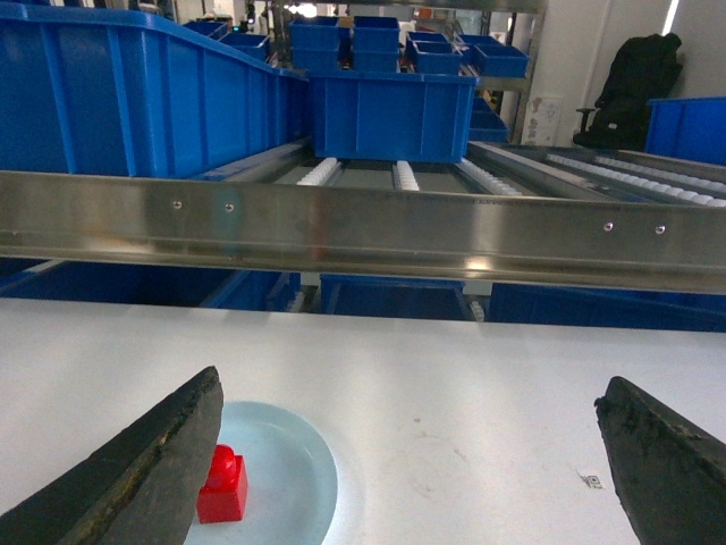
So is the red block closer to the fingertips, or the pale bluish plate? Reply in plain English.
That would be the red block.

